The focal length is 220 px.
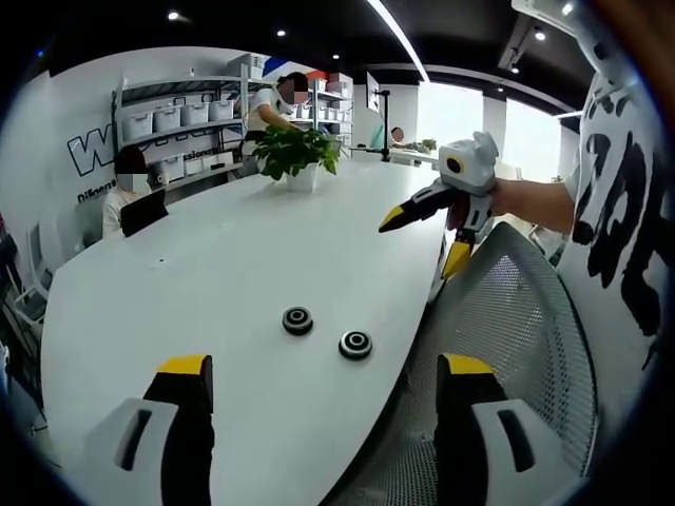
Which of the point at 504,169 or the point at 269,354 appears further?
the point at 504,169

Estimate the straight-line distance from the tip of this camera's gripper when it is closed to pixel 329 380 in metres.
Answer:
0.16

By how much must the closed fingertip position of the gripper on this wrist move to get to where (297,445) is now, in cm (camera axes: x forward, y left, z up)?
(5.5, 4.1, -14.1)

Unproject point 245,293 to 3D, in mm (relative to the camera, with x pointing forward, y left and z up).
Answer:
(380, 160, -68)

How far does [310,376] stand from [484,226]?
28.8cm

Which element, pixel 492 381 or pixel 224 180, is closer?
pixel 492 381

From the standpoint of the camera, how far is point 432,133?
421.5 cm

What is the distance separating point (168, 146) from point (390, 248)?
2.86 m

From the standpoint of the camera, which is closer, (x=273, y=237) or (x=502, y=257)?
(x=502, y=257)

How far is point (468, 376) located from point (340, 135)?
15.617 feet

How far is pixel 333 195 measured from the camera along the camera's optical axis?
34.64 inches

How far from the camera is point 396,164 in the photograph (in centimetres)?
169.7

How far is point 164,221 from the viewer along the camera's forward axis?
0.72 meters

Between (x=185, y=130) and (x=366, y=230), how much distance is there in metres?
2.16

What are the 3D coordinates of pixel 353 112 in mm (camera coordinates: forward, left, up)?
(4523, -490, 3448)

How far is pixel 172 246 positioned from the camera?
53.7cm

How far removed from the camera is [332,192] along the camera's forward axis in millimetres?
925

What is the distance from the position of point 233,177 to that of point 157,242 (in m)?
2.38

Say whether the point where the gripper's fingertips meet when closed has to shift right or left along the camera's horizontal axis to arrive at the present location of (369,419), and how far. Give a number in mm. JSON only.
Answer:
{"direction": "right", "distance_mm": 37}

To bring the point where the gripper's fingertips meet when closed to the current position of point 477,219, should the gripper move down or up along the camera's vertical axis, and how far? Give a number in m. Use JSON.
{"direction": "up", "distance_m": 0.104}

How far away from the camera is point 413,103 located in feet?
13.63

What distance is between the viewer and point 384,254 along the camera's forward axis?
19.45 inches

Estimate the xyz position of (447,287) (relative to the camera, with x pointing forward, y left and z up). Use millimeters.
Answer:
(339, -193, -52)

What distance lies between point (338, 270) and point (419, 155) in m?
3.18

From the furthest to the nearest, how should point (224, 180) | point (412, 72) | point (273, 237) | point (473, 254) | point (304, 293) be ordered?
point (412, 72)
point (224, 180)
point (273, 237)
point (304, 293)
point (473, 254)

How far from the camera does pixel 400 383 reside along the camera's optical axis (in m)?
0.25

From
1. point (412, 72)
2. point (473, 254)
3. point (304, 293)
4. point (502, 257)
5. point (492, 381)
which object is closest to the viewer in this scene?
point (492, 381)
